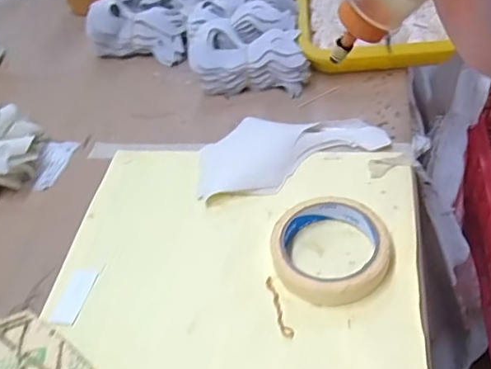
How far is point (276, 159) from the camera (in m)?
0.507
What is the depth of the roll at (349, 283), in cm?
42.2
